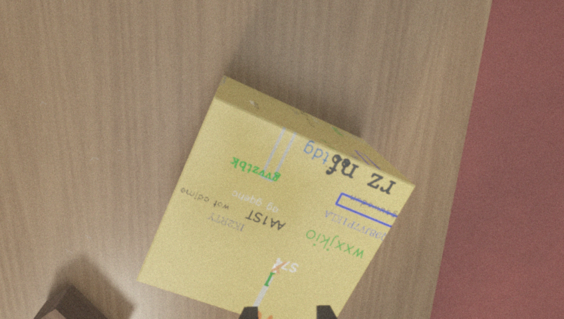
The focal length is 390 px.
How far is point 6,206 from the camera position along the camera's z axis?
0.265 m

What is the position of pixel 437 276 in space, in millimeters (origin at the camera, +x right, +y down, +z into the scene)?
(126, 95, 318)

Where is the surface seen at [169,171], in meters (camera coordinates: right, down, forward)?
(-0.077, 0.008, 0.269)

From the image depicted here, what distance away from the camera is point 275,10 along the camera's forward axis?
24.4 centimetres

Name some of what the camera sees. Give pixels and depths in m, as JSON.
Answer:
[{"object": "box", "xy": [273, 210], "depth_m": 0.186}]

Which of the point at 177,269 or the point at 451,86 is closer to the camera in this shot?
the point at 177,269

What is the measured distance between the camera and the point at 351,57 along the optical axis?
257mm

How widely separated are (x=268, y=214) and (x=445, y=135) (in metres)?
0.162

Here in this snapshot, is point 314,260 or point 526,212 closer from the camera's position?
point 314,260

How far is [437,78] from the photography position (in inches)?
10.51

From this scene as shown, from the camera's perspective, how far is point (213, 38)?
0.245 m

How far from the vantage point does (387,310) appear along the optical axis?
1.061ft

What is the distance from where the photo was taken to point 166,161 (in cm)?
26.6

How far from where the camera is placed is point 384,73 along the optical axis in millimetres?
262

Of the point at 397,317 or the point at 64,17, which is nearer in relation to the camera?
the point at 64,17

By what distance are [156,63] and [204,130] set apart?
10.0cm

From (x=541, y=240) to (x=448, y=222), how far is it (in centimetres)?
8.7

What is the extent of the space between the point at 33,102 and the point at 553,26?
345 mm
